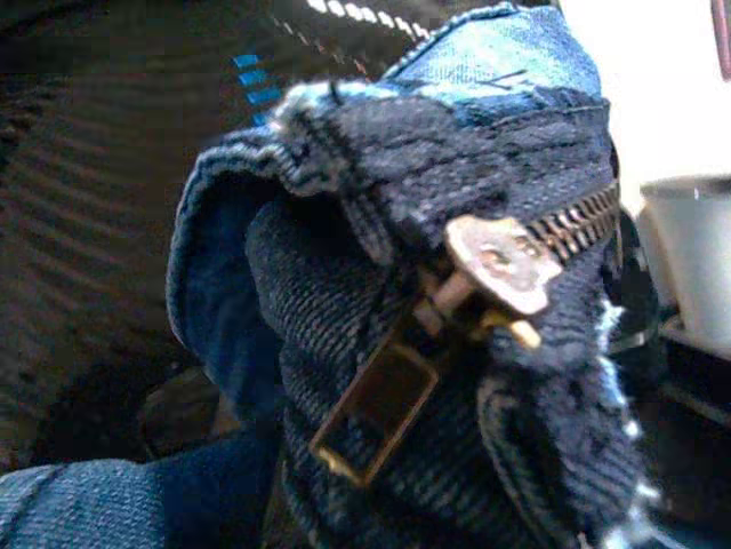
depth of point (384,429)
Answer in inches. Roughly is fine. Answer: 3 inches
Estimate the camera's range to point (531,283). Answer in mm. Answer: 70 millimeters
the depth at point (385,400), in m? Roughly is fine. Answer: 0.07 meters
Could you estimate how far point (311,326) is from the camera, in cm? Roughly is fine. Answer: 7 centimeters
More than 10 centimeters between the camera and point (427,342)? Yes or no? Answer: No
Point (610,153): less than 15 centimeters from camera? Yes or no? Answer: Yes
